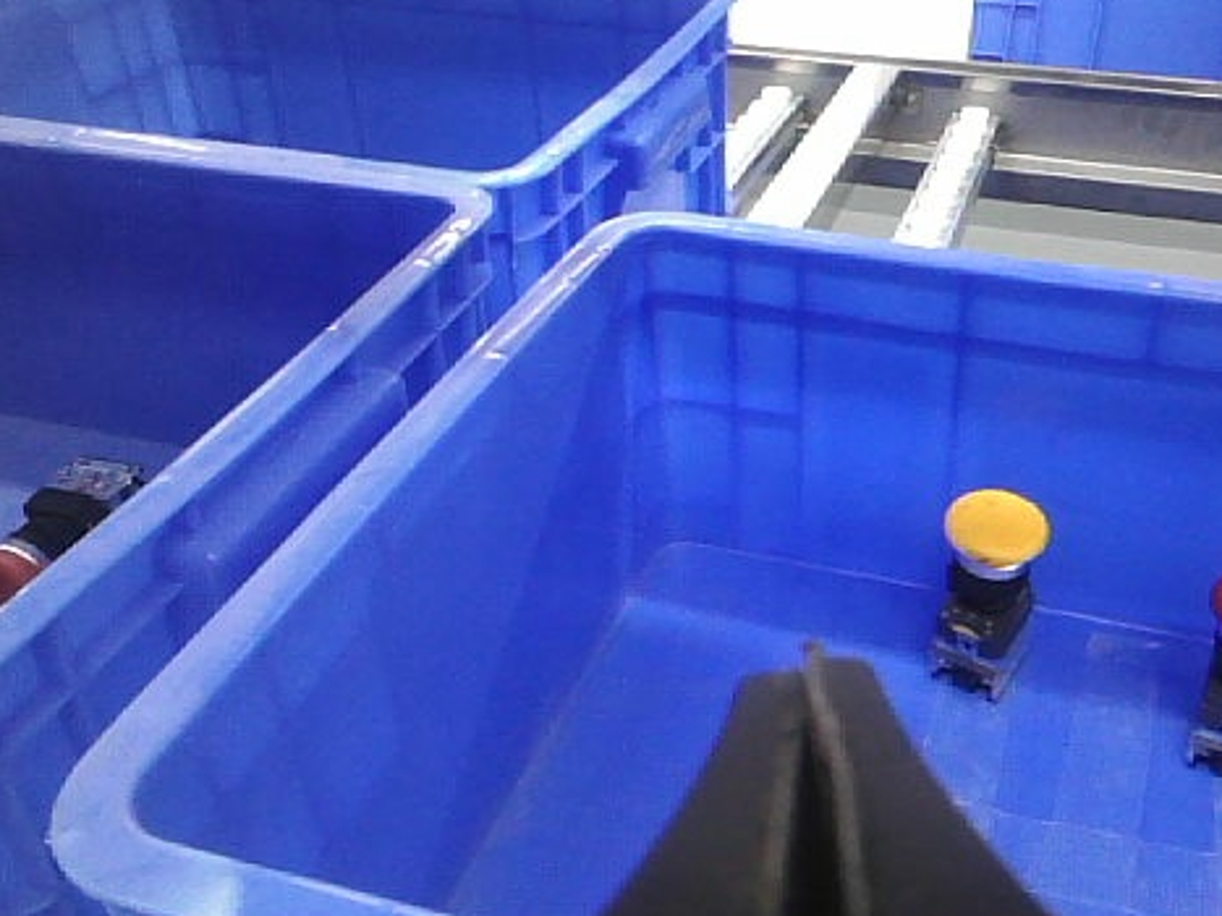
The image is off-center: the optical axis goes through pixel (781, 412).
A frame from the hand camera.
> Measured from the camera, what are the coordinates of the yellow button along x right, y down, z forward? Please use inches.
(3.1, 1.7, 19.0)
